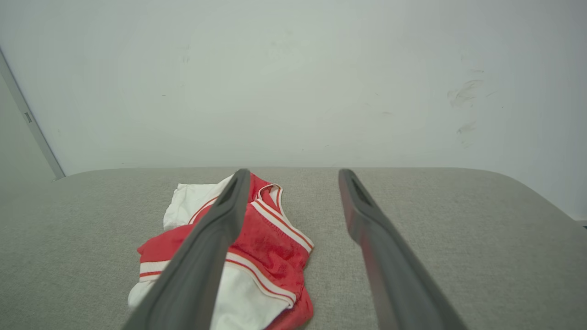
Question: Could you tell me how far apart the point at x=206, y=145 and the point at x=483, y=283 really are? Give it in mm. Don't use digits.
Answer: Seven hundred nineteen millimetres

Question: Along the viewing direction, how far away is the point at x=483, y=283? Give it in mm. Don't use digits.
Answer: Two hundred thirteen millimetres

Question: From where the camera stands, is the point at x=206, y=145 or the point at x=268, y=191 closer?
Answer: The point at x=268, y=191

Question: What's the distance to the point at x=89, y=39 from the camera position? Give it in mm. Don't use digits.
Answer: Six hundred forty millimetres

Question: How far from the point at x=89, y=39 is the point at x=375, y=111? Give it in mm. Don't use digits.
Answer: Eight hundred seventy millimetres

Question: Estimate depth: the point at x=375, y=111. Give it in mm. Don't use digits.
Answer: Five hundred ninety-six millimetres

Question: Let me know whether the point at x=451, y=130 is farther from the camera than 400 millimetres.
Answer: Yes

